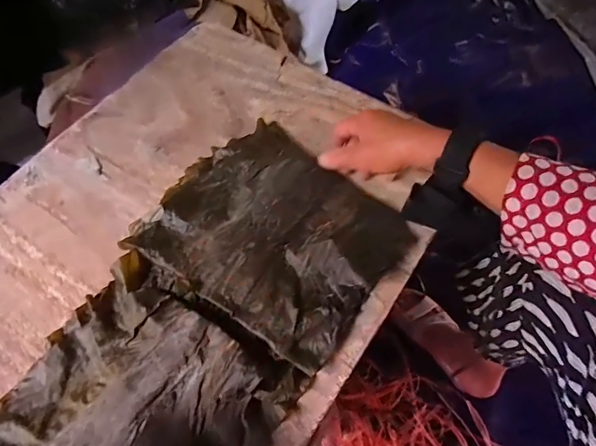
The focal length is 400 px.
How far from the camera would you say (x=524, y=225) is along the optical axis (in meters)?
0.319

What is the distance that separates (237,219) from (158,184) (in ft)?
0.380

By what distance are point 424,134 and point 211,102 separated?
0.295 m

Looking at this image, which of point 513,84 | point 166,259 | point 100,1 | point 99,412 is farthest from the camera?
point 513,84

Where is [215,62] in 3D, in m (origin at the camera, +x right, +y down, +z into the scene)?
(-0.115, -0.226, 0.554)

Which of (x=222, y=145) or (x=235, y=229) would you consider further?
(x=222, y=145)

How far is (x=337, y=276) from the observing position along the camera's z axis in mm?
391

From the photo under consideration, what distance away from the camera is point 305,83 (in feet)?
1.732

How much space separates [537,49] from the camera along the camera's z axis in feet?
3.375

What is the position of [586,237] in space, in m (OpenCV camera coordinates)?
(0.208, 0.010, 0.287)

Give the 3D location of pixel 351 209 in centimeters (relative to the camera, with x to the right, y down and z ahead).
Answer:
(5.7, -1.5, 42.0)

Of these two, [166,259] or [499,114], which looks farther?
[499,114]

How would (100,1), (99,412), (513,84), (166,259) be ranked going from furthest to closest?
1. (513,84)
2. (100,1)
3. (166,259)
4. (99,412)

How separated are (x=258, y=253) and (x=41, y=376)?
0.743ft

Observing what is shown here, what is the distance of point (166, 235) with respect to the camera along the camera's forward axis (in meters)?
0.424

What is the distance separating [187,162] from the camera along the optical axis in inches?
18.95

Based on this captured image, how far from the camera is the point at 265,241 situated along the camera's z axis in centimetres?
41.5

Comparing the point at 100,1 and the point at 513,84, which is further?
the point at 513,84

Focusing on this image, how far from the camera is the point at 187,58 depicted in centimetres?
55.6

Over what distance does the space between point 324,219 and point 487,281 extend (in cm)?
23.9

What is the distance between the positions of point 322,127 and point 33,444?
423mm

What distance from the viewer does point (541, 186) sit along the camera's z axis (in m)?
0.301

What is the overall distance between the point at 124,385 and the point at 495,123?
125.1cm
